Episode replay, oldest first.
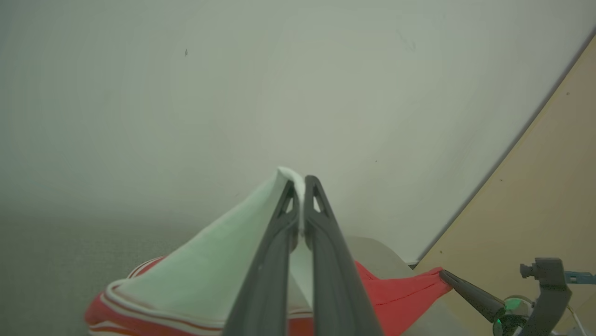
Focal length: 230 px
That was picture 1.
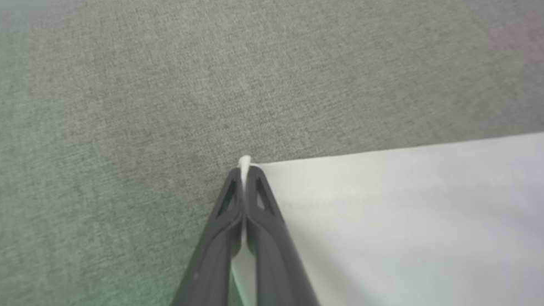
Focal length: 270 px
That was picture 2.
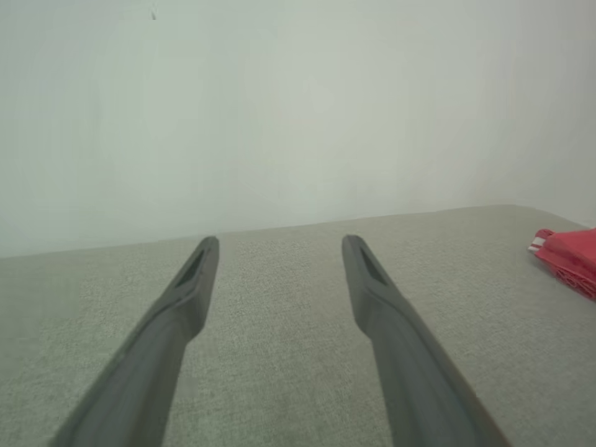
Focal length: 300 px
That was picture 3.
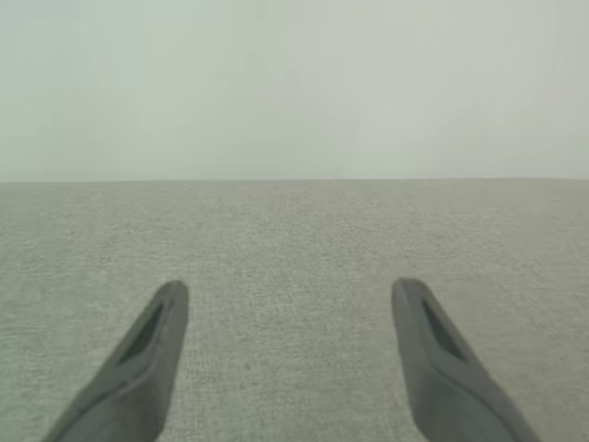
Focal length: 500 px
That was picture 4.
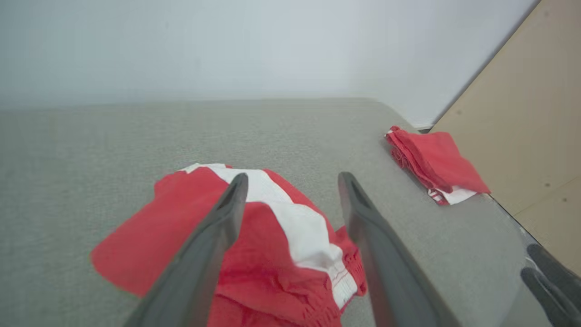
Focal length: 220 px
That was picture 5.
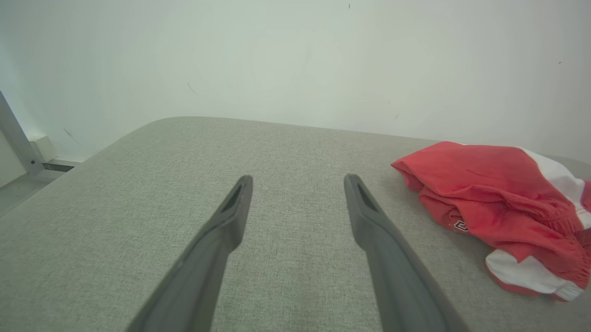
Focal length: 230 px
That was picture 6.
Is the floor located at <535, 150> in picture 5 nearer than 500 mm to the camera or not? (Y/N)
N
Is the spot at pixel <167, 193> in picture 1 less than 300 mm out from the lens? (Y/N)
N
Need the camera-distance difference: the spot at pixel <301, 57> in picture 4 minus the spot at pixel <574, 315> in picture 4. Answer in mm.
280 mm
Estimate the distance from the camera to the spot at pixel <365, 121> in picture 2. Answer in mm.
98 mm
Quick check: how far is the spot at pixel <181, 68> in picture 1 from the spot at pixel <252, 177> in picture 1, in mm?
257 mm
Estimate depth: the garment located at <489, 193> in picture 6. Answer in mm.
215 mm
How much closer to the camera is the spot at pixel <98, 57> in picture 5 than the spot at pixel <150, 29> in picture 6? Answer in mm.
174 mm
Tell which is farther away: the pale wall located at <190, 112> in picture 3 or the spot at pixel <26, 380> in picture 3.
the pale wall located at <190, 112> in picture 3
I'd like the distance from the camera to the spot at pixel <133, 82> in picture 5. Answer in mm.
430 mm
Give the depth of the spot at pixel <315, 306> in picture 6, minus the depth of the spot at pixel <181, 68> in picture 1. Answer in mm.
-180 mm
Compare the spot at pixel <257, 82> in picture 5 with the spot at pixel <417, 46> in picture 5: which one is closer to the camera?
the spot at pixel <257, 82> in picture 5
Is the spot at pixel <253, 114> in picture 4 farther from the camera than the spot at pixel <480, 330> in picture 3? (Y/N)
Y
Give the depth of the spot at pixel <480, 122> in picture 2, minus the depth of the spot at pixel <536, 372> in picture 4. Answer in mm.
-97 mm
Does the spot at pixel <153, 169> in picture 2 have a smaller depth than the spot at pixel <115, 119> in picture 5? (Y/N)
Y
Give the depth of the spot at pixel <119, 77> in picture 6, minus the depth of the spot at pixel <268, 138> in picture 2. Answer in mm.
524 mm
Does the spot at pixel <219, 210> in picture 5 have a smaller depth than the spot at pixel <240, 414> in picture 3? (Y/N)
Y
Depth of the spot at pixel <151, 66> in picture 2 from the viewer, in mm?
91 mm
